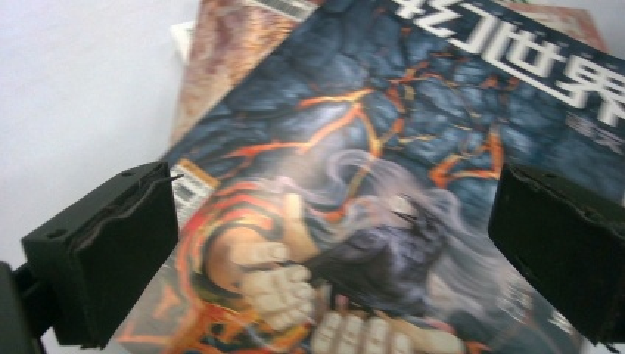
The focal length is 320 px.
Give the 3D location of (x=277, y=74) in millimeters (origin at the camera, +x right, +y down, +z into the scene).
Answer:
(-17, -51, 161)

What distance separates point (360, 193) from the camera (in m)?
0.14

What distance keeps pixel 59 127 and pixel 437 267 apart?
8.02 inches

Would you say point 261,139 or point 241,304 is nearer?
point 241,304

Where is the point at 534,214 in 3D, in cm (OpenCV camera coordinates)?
(5.2, 0.9, 7.4)

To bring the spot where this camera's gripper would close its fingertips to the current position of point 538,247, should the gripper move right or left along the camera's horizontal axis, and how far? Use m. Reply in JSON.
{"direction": "right", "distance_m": 0.043}

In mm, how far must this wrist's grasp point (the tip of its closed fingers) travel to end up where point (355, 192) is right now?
29

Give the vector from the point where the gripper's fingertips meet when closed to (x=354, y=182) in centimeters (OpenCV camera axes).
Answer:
(0.9, 0.0, 2.9)

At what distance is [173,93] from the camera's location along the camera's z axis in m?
0.19

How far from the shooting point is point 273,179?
13.8cm

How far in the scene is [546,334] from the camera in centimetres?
12.5

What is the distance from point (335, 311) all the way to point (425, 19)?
169 mm

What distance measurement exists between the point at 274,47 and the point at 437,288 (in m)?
0.14

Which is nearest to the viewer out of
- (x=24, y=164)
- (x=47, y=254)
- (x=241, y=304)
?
(x=47, y=254)

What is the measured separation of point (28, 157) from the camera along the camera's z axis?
16.4 cm

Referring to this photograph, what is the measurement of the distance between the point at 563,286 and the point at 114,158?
191 mm

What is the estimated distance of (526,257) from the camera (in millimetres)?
77

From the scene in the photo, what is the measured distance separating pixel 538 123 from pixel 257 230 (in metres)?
0.15

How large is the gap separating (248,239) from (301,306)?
32 mm

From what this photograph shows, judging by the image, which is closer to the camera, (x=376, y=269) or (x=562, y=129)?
(x=376, y=269)

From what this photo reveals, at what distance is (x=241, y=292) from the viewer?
11.9 cm

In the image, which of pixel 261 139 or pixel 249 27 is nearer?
pixel 261 139

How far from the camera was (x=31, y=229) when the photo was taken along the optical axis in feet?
0.49

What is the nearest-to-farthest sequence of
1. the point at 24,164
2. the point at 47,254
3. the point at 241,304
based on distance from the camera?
the point at 47,254 < the point at 241,304 < the point at 24,164

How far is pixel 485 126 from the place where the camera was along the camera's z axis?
0.16m

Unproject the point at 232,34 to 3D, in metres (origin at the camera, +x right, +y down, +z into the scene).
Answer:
(-0.045, -0.080, 0.180)

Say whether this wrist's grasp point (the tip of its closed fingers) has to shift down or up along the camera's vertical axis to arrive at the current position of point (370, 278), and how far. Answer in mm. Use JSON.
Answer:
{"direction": "down", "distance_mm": 38}
